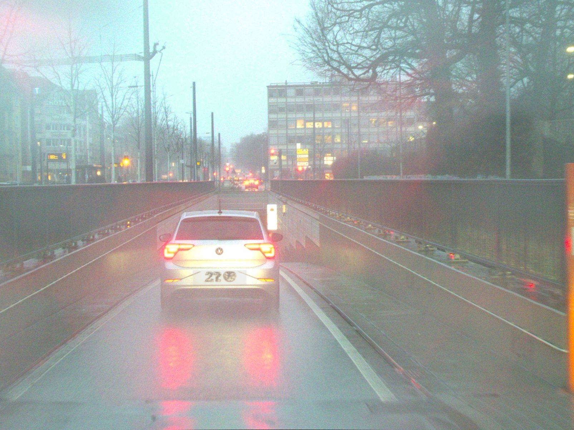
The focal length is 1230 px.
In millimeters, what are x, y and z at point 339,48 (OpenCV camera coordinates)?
(3354, -10535, 78167)

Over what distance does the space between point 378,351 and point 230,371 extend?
4.22 meters

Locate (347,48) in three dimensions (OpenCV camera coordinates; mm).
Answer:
(3832, -10503, 77937)

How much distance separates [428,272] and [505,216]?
4065 mm

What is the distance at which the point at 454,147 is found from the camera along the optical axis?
56.0m

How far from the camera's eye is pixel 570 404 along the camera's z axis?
8.54 meters

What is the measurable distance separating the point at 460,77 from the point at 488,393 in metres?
60.9

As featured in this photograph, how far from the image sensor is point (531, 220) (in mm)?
11538

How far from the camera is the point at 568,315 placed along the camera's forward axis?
9198 mm

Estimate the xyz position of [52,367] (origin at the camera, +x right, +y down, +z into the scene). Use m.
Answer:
(-2.06, 1.33, 10.78)

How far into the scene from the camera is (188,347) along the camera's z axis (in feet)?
53.6

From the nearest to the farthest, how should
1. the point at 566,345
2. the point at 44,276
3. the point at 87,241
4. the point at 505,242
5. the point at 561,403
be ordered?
1. the point at 561,403
2. the point at 566,345
3. the point at 505,242
4. the point at 44,276
5. the point at 87,241

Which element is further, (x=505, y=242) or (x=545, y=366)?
(x=505, y=242)

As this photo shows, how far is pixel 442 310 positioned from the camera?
15224 mm

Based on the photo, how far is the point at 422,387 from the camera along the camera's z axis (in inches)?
380

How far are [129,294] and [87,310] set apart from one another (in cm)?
59

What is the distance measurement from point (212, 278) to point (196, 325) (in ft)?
2.20

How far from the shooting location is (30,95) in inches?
2221

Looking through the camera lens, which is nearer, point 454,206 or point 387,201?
point 454,206

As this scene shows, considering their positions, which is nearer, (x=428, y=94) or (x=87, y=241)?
(x=87, y=241)

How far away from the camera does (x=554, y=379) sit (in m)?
9.72

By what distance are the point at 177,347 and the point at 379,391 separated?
7.12m

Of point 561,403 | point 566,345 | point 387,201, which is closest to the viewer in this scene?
point 561,403
